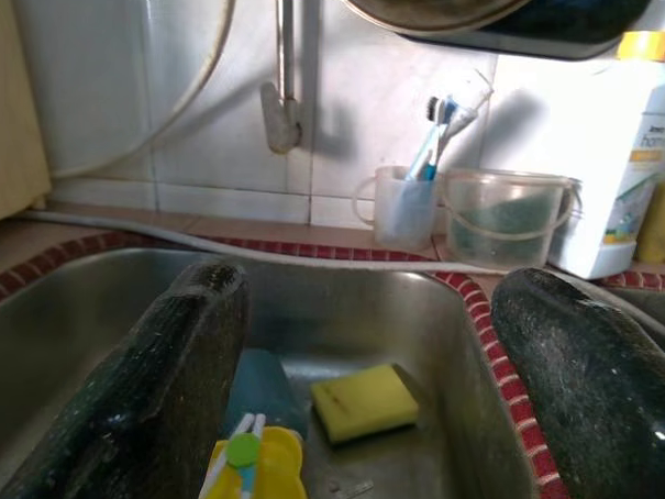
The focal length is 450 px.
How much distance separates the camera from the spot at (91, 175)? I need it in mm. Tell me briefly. Roughly 529 mm.
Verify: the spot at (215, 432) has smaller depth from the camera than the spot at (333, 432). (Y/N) Y
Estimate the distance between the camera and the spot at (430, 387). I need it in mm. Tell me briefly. 442 mm.
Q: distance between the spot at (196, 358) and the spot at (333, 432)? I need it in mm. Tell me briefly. About 381 mm apart.
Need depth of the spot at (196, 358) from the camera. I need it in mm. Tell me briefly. Approximately 70 mm.
